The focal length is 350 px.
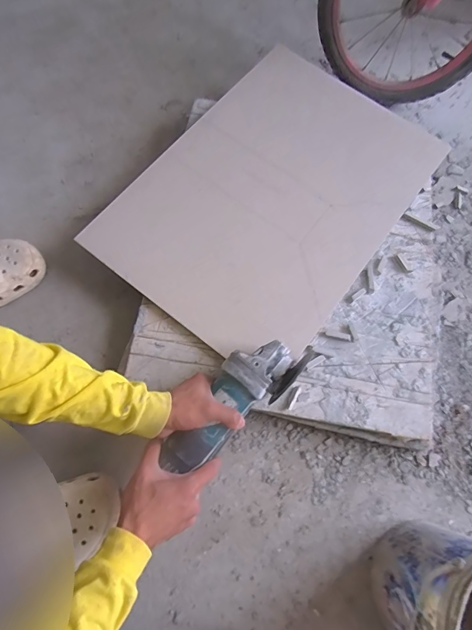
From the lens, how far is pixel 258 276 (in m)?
0.592

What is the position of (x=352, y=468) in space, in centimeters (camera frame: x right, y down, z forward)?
(18.5, 24.4, 56.1)

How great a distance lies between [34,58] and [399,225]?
33.66 inches

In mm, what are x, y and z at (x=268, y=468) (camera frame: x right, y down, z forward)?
(51, 241, 553)

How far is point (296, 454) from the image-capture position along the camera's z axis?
0.563 m

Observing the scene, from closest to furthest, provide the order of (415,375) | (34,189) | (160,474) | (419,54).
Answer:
(160,474)
(415,375)
(34,189)
(419,54)

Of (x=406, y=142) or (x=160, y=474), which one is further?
(x=406, y=142)

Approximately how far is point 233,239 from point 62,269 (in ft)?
1.046

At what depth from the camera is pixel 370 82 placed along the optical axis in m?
0.803

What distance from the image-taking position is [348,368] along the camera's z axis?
561 millimetres

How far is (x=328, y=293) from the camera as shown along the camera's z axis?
59.4cm

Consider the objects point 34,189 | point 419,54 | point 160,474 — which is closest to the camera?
point 160,474

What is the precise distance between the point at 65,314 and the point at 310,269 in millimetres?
433

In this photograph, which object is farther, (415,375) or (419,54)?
(419,54)

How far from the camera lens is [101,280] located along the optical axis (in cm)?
64.5

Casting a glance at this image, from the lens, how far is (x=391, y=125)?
0.674 metres

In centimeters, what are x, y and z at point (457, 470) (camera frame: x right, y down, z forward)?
(35.4, 25.0, 56.7)

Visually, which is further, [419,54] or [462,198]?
[419,54]

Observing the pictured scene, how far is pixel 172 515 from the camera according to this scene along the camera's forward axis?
0.404m

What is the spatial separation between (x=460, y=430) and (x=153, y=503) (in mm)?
503

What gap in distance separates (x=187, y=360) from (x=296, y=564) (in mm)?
334

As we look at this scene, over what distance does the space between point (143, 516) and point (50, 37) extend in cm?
100.2

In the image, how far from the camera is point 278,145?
64.9cm
